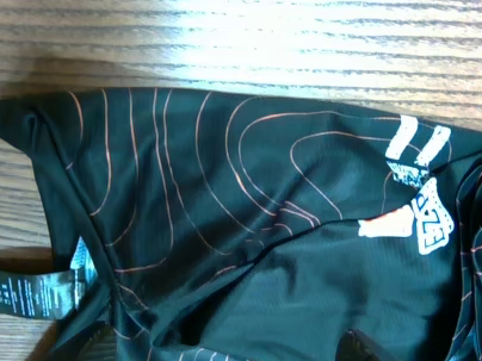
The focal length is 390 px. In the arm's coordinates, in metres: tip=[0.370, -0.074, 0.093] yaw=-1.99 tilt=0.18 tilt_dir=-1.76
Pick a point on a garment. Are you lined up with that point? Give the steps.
Garment: pixel (288, 222)
Going straight down, the gripper lands at: (196, 214)
Error right in the picture ≈ 0.043 m
Error up in the picture ≈ -0.010 m
Picture right, in the arm's axes = (cos(yaw), sin(yaw)) = (cos(-1.99), sin(-1.99)) = (-0.407, -0.913)
Picture up, in the arm's axes = (-sin(yaw), cos(yaw)) = (0.913, -0.407)
Move = error right × picture right + error up × picture up = 0.043 × (-0.407, -0.913) + (-0.010) × (0.913, -0.407) = (-0.027, -0.035) m
Goal = tip + move = (0.370, -0.074) + (-0.027, -0.035) = (0.343, -0.109) m
Length of the move = √((-0.027)² + (-0.035)²) = 0.044 m
Lined up (within 0.02 m)? 0.044 ≥ 0.02, so no
